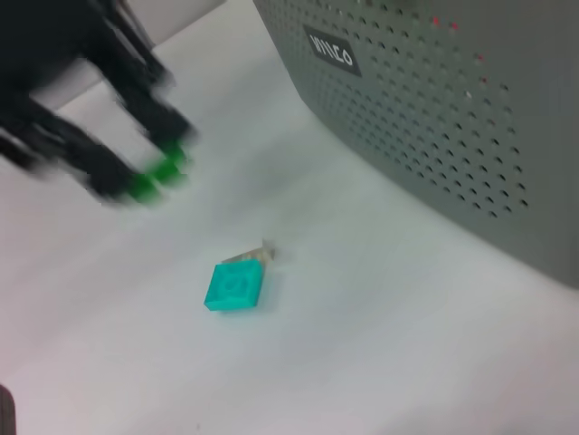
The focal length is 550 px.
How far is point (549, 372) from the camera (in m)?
0.248
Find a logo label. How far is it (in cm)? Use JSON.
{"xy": [335, 50], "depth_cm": 29.8}
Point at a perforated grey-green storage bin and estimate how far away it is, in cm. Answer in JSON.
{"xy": [450, 92], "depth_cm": 22.7}
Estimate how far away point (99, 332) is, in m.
0.390
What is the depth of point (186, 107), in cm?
55.7
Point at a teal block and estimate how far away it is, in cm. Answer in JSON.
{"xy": [236, 281], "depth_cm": 34.6}
